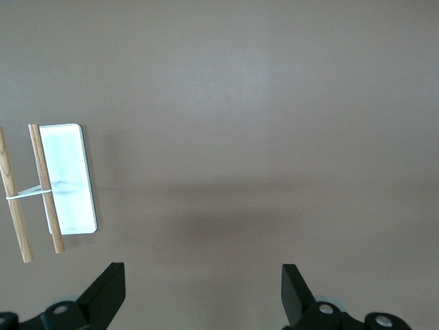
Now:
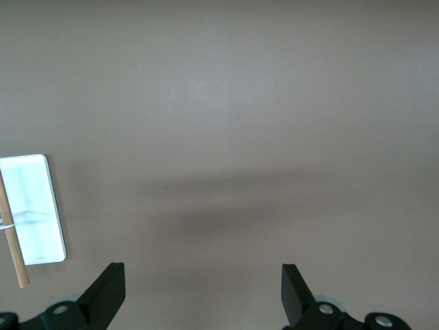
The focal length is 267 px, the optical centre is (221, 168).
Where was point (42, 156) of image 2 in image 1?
[77, 126]
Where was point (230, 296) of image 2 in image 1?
[260, 276]
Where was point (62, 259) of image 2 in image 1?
[93, 231]
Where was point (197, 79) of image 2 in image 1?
[235, 50]
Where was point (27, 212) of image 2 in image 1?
[61, 182]
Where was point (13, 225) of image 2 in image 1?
[50, 190]
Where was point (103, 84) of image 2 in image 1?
[140, 53]
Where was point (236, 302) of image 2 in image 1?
[265, 282]
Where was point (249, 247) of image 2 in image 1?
[281, 226]
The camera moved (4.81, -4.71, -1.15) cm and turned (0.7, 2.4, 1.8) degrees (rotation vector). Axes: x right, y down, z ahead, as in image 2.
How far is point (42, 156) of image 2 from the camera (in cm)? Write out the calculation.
Match in image 1: (77, 126)
Lens distortion: small
Without the rotation = (77, 126) rotated by (-0.7, -2.4, -1.8) degrees = (61, 133)
Parallax in y = 133 - 156 = -23 px
Pixels from centre = 133 - 168 = -35 px
Depth = (focal length * move down - pixels from centre * move ahead) / parallax = (267 * (-4.71) - (-35) * (-1.15)) / (-23) = (-1257.57 - 40.25) / (-23) = -1297.82 / (-23) = 56.4 cm
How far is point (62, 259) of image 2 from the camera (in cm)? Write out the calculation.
Match in image 1: (93, 231)
Lens distortion: small
Without the rotation = (93, 231) rotated by (-0.7, -2.4, -1.8) degrees = (81, 240)
Parallax in x = 81 - 62 = 19 px
Pixels from centre = 81 - 221 = -140 px
Depth = (focal length * move right - pixels from centre * move ahead) / parallax = (267 * 4.81 - (-140) * (-1.15)) / 19 = (1284.27 - 161) / 19 = 1123.27 / 19 = 59.1 cm
